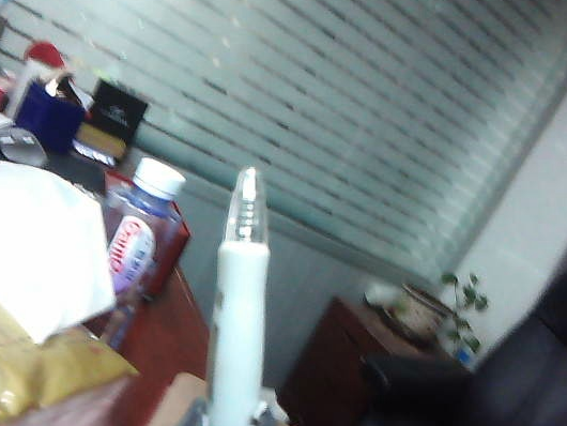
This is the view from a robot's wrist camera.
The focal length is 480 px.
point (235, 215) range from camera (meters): 0.1
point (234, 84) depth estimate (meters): 1.3
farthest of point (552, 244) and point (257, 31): point (552, 244)
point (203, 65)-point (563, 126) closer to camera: point (203, 65)
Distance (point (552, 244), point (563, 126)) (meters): 0.4
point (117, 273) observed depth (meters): 0.3
